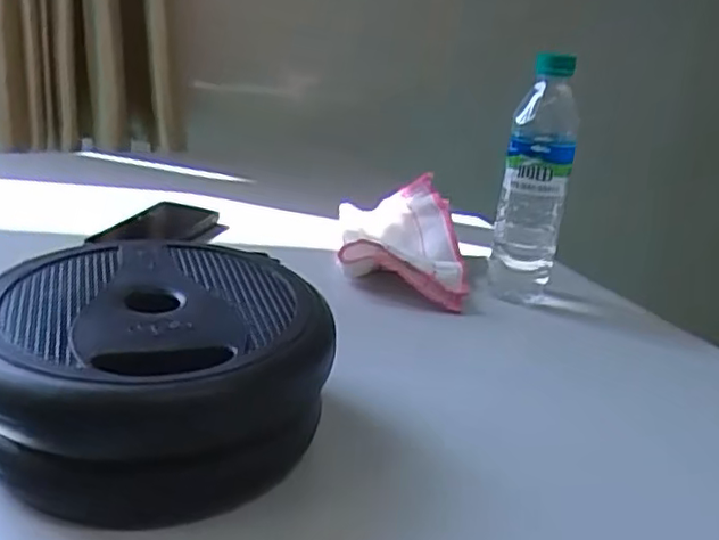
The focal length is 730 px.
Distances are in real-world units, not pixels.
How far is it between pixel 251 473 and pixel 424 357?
232 mm

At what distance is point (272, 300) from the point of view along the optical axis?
0.428 meters

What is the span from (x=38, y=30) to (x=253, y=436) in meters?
0.941

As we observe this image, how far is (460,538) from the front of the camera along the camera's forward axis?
430 mm

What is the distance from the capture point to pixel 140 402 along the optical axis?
34.0cm

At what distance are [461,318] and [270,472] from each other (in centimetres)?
29.7

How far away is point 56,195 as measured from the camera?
0.866 meters

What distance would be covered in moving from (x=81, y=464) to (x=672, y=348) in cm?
47.9

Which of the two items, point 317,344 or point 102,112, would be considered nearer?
point 317,344

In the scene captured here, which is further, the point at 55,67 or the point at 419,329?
the point at 55,67

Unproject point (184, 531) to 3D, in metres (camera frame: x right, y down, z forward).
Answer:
(-0.088, 0.132, 0.366)

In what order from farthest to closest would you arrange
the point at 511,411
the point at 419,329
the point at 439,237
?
the point at 439,237 > the point at 419,329 > the point at 511,411

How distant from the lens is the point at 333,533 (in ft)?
1.272

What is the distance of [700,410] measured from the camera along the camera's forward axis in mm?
566

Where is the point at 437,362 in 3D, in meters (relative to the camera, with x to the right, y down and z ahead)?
(0.062, 0.073, 0.574)

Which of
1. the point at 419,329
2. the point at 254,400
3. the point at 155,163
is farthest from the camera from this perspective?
the point at 155,163

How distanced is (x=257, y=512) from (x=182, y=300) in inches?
5.06

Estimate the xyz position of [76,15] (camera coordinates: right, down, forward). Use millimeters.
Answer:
(-429, -386, 1103)

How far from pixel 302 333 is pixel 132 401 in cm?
9.8

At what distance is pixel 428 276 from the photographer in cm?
65.1

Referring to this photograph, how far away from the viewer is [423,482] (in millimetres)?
429

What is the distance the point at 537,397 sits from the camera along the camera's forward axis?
556mm

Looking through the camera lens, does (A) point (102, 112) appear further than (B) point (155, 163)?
Yes
